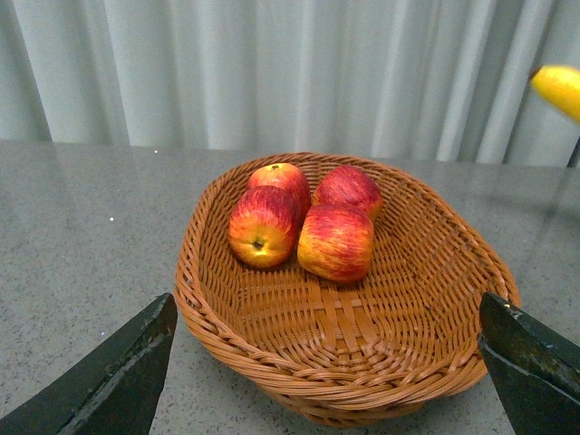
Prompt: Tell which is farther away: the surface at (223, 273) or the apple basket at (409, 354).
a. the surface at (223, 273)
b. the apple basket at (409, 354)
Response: a. the surface at (223, 273)

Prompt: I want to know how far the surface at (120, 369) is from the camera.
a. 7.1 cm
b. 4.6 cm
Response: a. 7.1 cm

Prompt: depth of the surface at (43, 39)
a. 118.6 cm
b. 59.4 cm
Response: b. 59.4 cm

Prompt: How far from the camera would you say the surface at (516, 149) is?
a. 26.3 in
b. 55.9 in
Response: a. 26.3 in

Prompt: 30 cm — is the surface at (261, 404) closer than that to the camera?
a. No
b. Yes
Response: b. Yes

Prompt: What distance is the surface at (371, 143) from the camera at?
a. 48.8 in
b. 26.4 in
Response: b. 26.4 in

